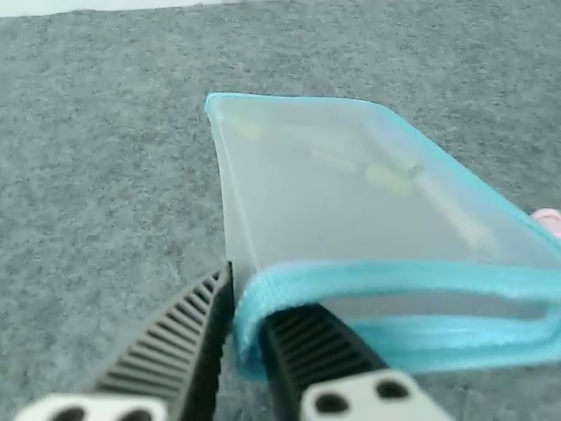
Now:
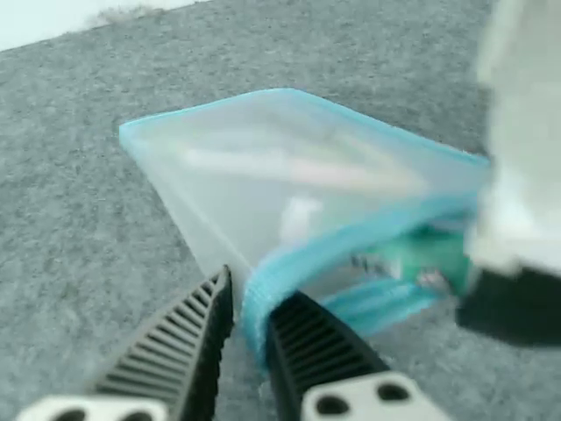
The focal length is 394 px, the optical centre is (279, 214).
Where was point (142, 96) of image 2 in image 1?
[262, 79]
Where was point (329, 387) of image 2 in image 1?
on the gripper
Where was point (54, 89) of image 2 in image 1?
[181, 56]
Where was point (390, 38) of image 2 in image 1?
[523, 69]
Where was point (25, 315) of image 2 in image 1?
[132, 261]
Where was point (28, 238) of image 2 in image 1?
[142, 190]
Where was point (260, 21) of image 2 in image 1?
[388, 26]
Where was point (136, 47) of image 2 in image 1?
[261, 30]
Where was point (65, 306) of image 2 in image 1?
[168, 262]
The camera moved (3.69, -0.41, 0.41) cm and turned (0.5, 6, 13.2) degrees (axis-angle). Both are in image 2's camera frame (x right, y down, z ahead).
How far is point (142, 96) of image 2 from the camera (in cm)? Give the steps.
Match in image 1: (262, 79)
Lens distortion: small
Without the rotation = (262, 79) rotated by (-0.5, -6, -13.2) degrees = (190, 93)
Shift in x = 190 - 142 = 48 px
Pixels from centre = 190 - 279 = -89 px
Depth = (focal length * move right - pixels from centre * move ahead) / shift = (394 * 3.69 - (-89) * 0.41) / 48 = (1453.86 - (-36.49)) / 48 = 1490.35 / 48 = 31.0 cm
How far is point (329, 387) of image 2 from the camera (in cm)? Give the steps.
Match in image 1: it moves with the camera, so can't triangulate
Depth ~ 7.4 cm
